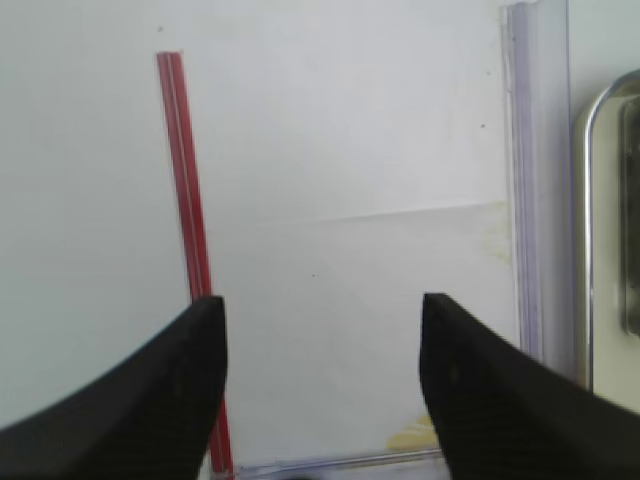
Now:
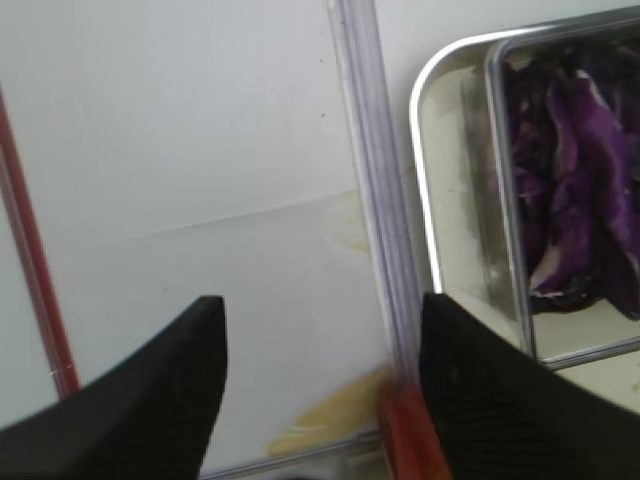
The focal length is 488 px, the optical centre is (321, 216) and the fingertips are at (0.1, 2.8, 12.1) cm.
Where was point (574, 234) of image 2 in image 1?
out of view
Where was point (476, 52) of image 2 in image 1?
out of view
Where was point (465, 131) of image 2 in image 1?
[619, 158]
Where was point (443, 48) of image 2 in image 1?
[621, 71]
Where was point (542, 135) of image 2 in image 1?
out of view
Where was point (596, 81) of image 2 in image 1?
out of view
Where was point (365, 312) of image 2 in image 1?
[500, 321]
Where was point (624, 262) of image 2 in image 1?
out of view
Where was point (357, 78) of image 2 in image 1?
[520, 93]
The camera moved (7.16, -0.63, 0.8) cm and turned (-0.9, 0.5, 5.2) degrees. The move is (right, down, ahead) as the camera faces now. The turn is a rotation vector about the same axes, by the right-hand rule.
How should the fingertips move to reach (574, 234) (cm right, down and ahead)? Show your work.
Same point in image 1: out of view, so can't triangulate
Depth by eye ≈ 21.5 cm
Right of the camera = (x - centre x) · depth / focal length = (574 - 321) · 21.5 / 488 = 11.1 cm
Down from the camera = (y - centre y) · depth / focal length = (234 - 216) · 21.5 / 488 = 0.8 cm
Offset = (right, down, depth) - fingertips = (11.1, 0.8, 21.5) - (0.1, 2.8, 12.1) = (11.0, -2.0, 9.4) cm
Between the fingers? no
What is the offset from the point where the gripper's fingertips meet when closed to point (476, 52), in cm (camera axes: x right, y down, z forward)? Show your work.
Same point in image 1: out of view, so can't triangulate
Depth by eye ≈ 21.7 cm
Right of the camera = (x - centre x) · depth / focal length = (476 - 321) · 21.7 / 488 = 6.9 cm
Down from the camera = (y - centre y) · depth / focal length = (52 - 216) · 21.7 / 488 = -7.3 cm
Offset = (right, down, depth) - fingertips = (6.9, -7.3, 21.7) - (0.1, 2.8, 12.1) = (6.8, -10.1, 9.6) cm
Between the fingers? no
